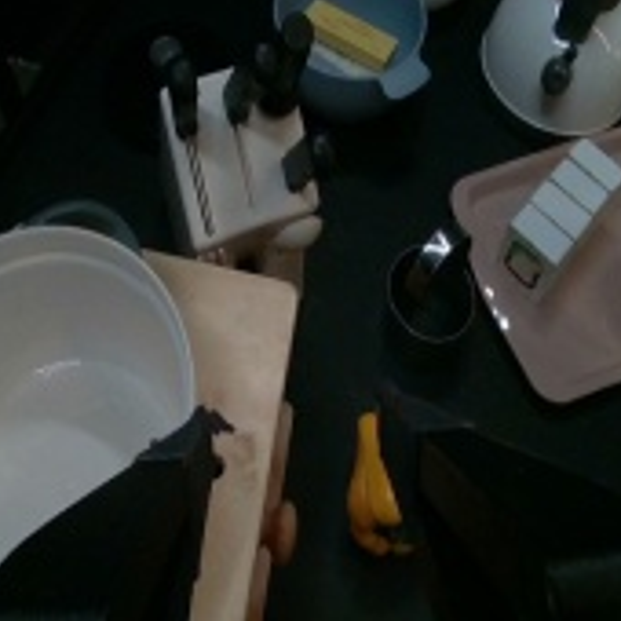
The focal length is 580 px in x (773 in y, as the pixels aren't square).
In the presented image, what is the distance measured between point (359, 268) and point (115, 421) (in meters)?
0.218

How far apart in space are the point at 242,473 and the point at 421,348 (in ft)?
0.550

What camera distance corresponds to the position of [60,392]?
21.0 centimetres

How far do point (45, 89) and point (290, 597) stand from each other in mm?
342

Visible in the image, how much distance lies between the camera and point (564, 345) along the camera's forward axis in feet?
1.222

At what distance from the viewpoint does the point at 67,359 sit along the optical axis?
214mm

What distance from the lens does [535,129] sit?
0.445 metres

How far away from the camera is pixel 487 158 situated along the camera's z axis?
0.434 meters

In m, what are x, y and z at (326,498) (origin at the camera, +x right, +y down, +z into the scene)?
(0.009, 0.081, 0.327)

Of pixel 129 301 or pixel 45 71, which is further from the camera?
pixel 45 71

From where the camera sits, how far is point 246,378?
0.227 m

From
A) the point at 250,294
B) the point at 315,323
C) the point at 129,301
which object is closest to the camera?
the point at 129,301

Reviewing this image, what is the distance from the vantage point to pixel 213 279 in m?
0.254

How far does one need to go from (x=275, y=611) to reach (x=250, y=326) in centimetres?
13.0

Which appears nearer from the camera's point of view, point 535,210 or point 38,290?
point 38,290

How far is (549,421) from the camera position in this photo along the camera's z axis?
1.153ft

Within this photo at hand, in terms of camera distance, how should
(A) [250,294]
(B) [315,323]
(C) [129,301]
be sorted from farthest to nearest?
(B) [315,323], (A) [250,294], (C) [129,301]

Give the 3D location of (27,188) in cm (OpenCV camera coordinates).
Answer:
(-20.6, -6.7, 40.8)

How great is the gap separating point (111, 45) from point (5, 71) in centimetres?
8.8

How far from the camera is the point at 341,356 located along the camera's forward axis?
364mm

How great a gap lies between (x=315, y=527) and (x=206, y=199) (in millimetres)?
149

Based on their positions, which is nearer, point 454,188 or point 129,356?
point 129,356

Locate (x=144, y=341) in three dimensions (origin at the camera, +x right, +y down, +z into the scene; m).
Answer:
(-0.060, 0.009, 0.205)
